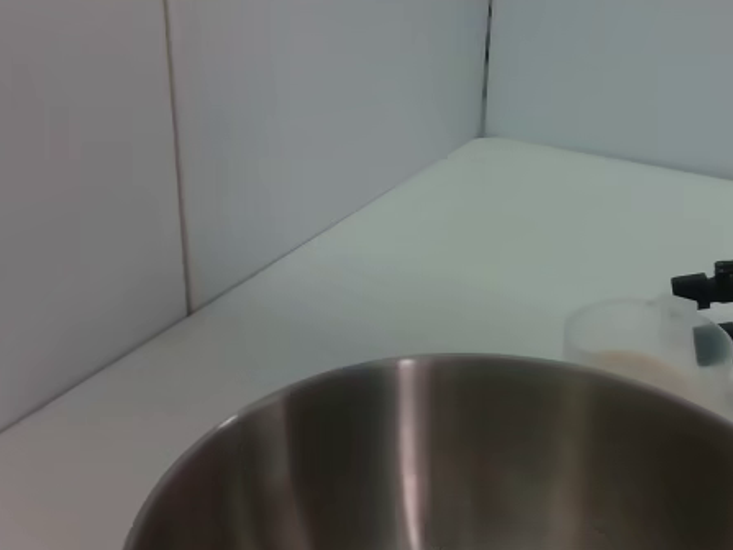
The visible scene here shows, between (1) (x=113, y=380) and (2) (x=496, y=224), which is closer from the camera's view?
(1) (x=113, y=380)

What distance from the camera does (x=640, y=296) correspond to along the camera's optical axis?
62.4 centimetres

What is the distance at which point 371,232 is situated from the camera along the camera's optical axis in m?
0.710

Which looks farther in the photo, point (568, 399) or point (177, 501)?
point (568, 399)

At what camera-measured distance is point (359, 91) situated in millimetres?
701

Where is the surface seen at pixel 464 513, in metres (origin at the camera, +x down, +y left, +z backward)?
(0.095, -0.039, -0.402)

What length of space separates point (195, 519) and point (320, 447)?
61mm

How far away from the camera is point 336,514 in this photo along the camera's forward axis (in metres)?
0.386

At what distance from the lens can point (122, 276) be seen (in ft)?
1.784

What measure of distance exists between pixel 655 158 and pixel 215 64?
421 millimetres

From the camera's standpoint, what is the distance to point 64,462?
477 millimetres

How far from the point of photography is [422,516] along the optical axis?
1.315 ft

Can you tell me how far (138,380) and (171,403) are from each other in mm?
30

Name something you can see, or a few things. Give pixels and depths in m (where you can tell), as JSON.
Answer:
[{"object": "bowl", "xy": [492, 501], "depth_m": 0.401}, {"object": "cup", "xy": [641, 334]}]

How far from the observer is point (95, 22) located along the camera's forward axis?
18.92 inches

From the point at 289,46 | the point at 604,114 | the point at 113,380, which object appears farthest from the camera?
the point at 604,114

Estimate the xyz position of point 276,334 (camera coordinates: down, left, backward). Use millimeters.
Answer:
(34, 52, -582)

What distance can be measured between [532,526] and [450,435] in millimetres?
48
